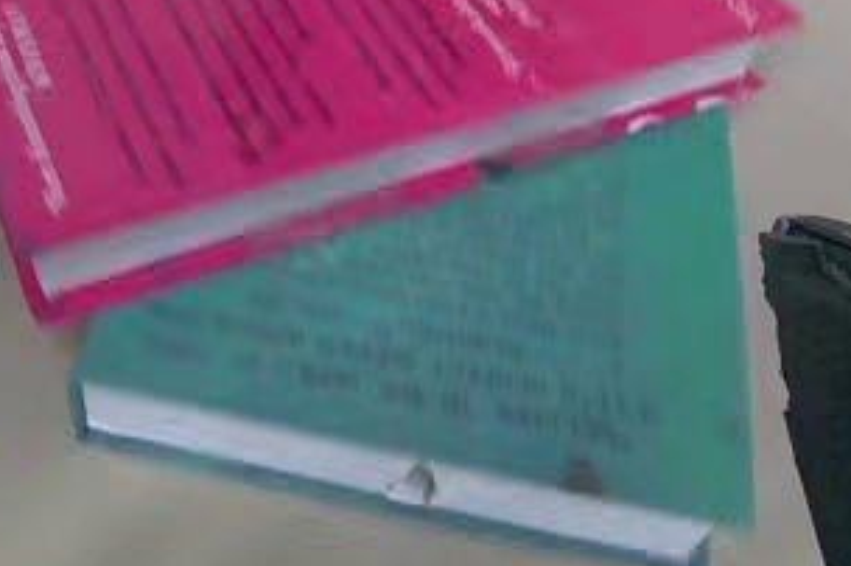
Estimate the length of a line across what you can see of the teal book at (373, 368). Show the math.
Actual span ≈ 17.4 cm
Opposite edges: (73, 392), (746, 340)
Span in pixels = √((746 − 73)² + (392 − 340)²) = 675 px
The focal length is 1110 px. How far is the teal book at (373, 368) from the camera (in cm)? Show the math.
Distance from the camera = focal length × actual span ÷ span in pixels = 1110 × 17.4 ÷ 675 = 28.6 cm
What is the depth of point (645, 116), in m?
0.342
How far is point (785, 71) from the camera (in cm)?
39.5
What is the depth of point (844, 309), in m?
0.087
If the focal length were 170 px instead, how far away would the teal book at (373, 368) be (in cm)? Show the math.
Distance from the camera = focal length × actual span ÷ span in pixels = 170 × 17.4 ÷ 675 = 4.4 cm
